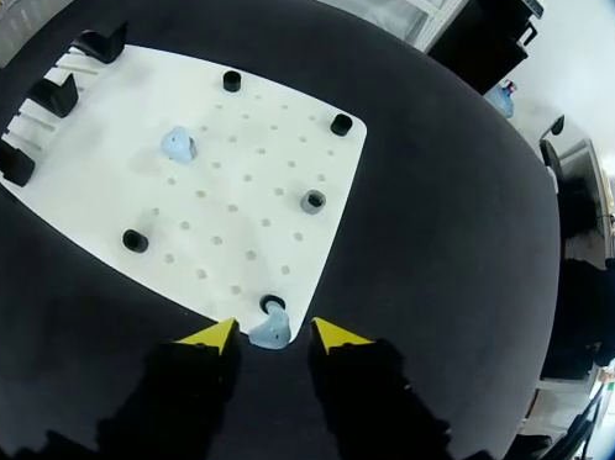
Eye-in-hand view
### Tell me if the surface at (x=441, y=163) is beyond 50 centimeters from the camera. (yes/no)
No

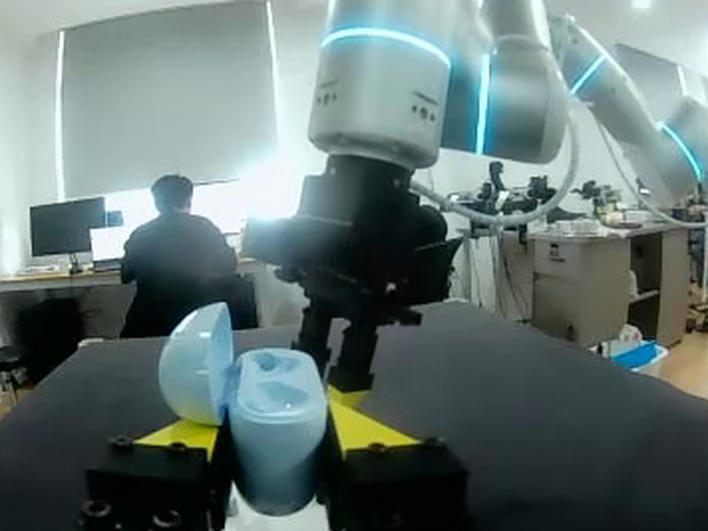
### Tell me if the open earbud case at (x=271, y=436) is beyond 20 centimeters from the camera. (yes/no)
No

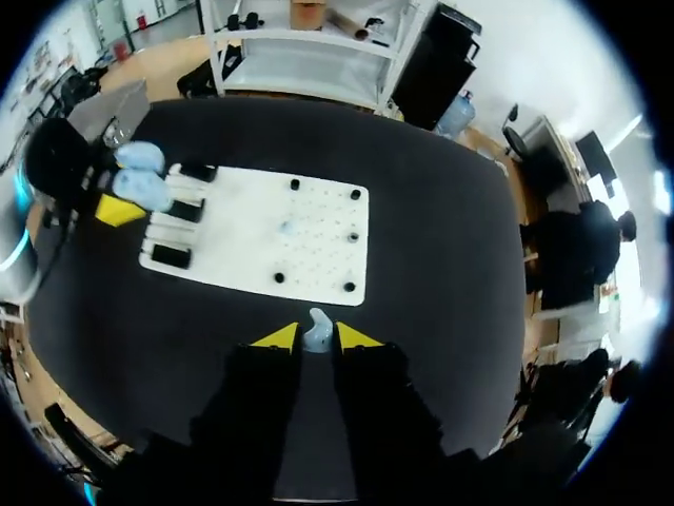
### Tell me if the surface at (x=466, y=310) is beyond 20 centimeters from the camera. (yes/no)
Yes

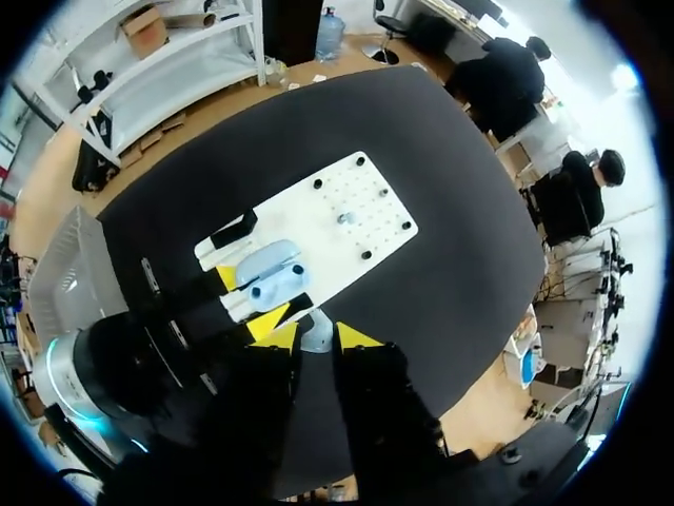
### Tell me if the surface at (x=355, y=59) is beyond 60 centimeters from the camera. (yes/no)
Yes

